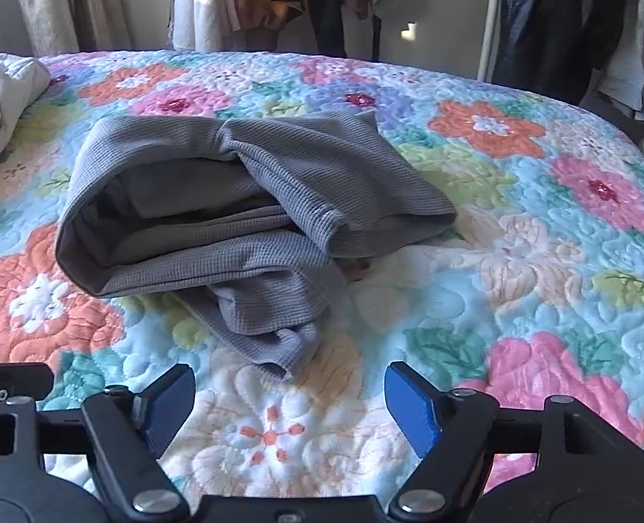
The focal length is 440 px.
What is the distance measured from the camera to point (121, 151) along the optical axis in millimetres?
280

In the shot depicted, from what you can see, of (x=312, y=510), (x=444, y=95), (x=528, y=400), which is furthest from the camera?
(x=444, y=95)

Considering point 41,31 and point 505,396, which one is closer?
point 505,396

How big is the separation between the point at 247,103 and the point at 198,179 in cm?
30.5

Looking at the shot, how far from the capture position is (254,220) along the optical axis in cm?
31.6

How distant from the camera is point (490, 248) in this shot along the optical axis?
383 mm

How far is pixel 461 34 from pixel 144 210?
3.868 feet

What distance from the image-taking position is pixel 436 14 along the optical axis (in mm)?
1136

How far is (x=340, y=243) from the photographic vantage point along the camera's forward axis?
329mm

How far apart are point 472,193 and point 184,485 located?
374 mm

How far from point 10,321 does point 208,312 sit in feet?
0.557

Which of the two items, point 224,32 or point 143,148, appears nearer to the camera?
point 143,148

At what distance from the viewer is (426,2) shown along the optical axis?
44.09 inches

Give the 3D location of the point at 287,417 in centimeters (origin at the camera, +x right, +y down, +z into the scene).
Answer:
(-2.0, 9.7, 26.6)

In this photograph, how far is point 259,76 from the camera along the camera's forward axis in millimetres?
664

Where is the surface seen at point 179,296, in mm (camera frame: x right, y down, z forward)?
(-105, 26, 322)

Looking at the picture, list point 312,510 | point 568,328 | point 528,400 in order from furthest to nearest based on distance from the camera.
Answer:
1. point 568,328
2. point 528,400
3. point 312,510

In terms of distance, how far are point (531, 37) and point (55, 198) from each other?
962 millimetres

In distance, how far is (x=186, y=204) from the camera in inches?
12.57

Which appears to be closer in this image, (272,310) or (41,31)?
(272,310)

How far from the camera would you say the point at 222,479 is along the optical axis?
9.13 inches

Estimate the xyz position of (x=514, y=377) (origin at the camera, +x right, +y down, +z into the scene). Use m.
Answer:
(0.136, 0.080, 0.288)

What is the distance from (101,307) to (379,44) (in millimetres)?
969
